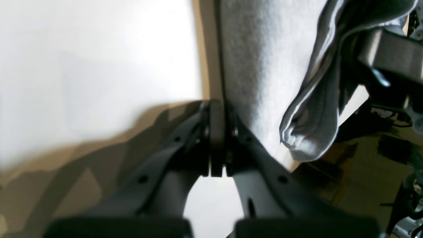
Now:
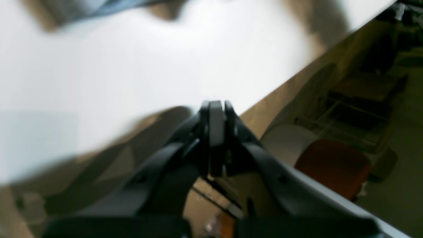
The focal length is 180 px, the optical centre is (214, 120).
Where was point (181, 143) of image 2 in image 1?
on the gripper
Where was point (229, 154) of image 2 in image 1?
on the gripper
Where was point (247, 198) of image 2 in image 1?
on the gripper
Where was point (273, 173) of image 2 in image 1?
on the gripper
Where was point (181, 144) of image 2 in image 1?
on the gripper
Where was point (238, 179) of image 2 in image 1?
on the gripper
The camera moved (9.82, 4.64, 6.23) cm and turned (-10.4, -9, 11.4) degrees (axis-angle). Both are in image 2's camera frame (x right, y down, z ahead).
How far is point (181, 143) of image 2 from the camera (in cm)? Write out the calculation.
Match in image 1: it moves with the camera, so can't triangulate
Estimated depth ≈ 8.2 cm
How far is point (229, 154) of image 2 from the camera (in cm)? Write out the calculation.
Match in image 1: it moves with the camera, so can't triangulate
Estimated depth ≈ 9.8 cm
